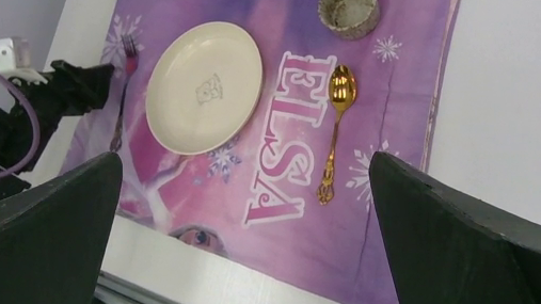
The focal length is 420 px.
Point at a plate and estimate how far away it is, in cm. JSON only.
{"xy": [206, 78], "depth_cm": 61.9}
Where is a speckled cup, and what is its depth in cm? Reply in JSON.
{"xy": [348, 3], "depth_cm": 53.9}
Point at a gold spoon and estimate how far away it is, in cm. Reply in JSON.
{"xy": [341, 83], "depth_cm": 49.3}
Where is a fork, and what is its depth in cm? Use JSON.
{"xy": [128, 43], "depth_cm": 73.1}
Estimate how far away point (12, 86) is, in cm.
52.4
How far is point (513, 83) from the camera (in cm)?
42.3
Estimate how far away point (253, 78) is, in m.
0.58
